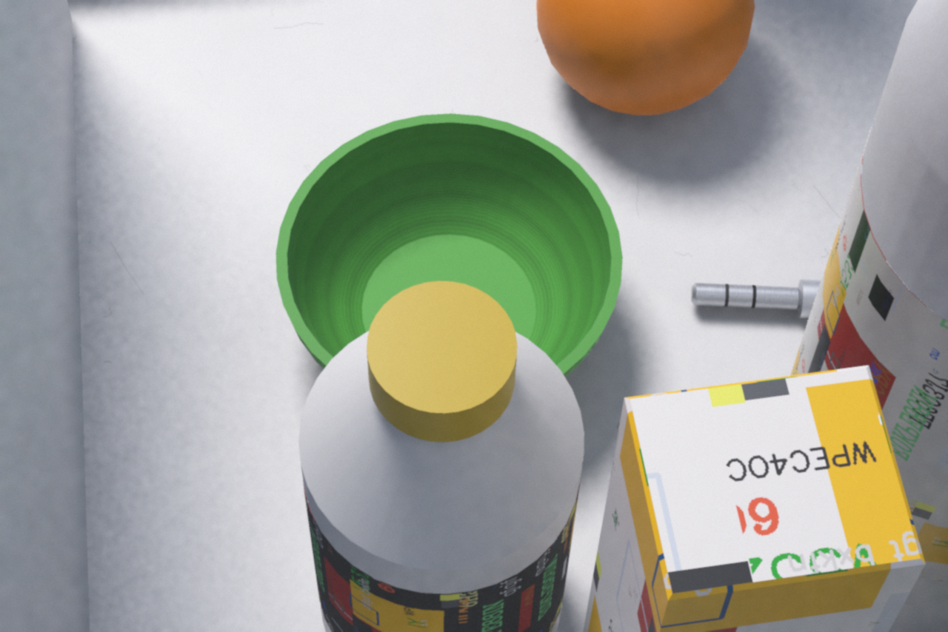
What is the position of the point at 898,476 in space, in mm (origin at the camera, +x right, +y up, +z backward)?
(72, -27, -339)

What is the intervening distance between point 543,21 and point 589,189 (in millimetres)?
57

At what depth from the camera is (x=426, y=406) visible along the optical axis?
392 millimetres

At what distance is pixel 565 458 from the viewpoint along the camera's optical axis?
0.427 metres

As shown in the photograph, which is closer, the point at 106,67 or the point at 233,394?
the point at 233,394

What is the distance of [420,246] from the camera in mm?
564

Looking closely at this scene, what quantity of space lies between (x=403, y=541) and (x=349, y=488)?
0.016 m

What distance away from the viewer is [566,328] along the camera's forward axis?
21.36 inches

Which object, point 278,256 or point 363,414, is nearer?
point 363,414

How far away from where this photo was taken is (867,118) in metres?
0.592

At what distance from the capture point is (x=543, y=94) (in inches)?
23.43

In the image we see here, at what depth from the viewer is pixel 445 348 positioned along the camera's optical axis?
398 millimetres

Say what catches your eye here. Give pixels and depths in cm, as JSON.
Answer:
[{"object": "bowl", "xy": [450, 227], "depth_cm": 56.5}]

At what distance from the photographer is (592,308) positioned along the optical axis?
53.7 centimetres

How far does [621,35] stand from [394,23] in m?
0.088

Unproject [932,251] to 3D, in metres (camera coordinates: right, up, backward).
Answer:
(0.086, 0.012, -0.375)

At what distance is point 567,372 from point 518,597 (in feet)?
0.280
